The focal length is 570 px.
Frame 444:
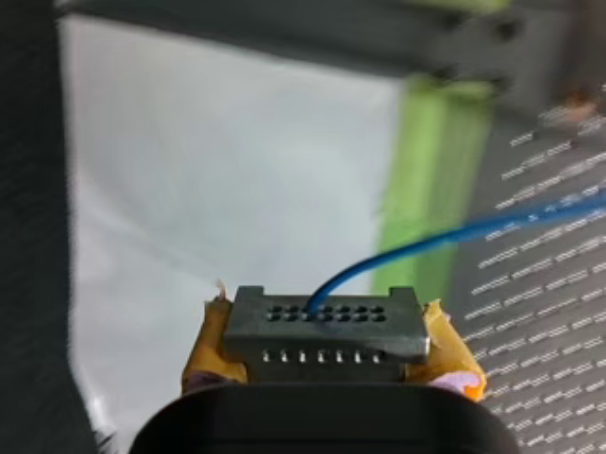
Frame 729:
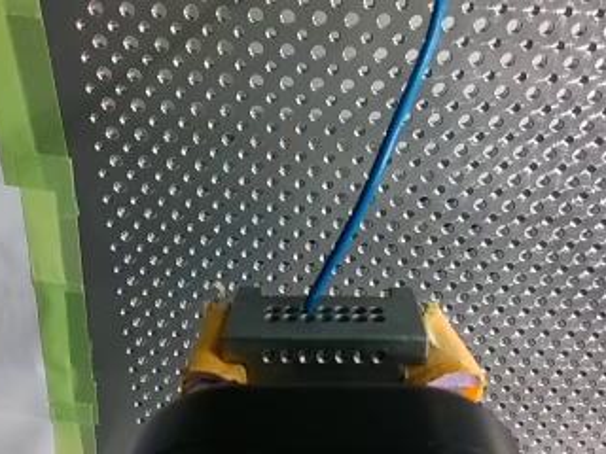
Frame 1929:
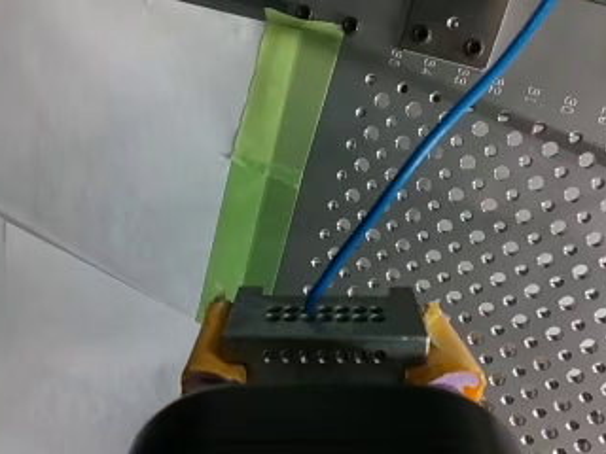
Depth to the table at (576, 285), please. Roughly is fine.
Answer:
33 centimetres
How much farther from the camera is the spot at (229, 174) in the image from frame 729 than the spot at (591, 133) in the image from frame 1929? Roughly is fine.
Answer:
10 centimetres
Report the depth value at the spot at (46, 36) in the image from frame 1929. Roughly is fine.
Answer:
41 centimetres
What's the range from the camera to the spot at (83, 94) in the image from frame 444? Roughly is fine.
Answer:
47 centimetres
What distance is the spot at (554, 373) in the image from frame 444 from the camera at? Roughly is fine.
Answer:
36 centimetres
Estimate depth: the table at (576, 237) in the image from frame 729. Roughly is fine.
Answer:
42 centimetres
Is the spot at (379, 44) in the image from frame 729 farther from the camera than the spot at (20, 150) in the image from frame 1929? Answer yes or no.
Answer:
No
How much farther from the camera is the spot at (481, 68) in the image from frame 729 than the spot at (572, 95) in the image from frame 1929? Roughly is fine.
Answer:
6 centimetres
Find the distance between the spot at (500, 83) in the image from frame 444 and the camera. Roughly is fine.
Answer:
31 centimetres
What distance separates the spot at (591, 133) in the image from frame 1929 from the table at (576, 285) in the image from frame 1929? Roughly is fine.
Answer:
9 centimetres
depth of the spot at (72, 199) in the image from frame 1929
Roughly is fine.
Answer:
43 centimetres
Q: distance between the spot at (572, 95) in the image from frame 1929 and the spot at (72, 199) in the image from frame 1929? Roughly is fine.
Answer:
34 centimetres
